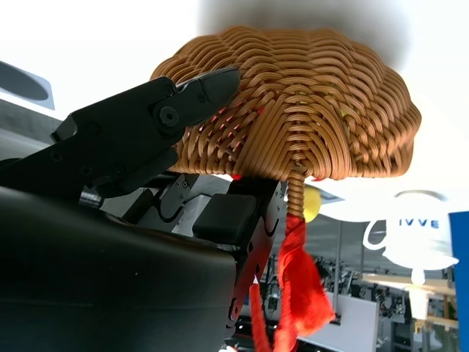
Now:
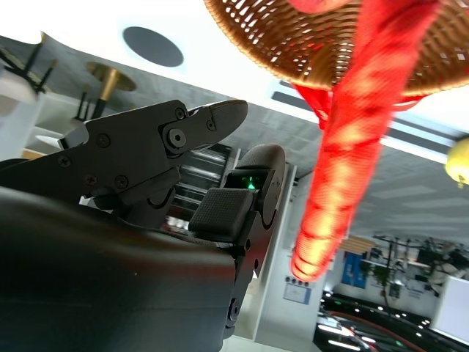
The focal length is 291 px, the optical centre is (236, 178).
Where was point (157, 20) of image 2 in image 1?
[22, 59]
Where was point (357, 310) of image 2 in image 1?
[240, 327]
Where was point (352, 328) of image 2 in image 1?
[235, 345]
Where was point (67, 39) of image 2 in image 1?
out of view
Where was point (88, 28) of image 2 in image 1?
out of view
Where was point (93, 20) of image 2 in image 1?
out of view
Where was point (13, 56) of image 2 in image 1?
out of view
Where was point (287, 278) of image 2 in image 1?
hidden
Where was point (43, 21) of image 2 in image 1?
out of view
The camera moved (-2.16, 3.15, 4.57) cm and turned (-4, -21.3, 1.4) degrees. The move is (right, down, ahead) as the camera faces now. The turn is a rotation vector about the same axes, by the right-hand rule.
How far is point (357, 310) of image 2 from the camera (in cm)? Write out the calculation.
Match in image 1: (240, 327)
Lens distortion: small
Without the rotation = (240, 327) rotated by (4, 21.3, -1.4) degrees = (356, 311)
Shift in x = 356 - 357 = -1 px, too small to triangulate
Estimated depth ≈ 438.5 cm
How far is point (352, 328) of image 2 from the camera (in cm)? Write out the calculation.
Match in image 1: (235, 345)
Lens distortion: small
Without the rotation = (235, 345) rotated by (4, 21.3, -1.4) degrees = (350, 328)
Shift in x = 350 - 352 = -2 px, too small to triangulate
Estimated depth ≈ 428.2 cm
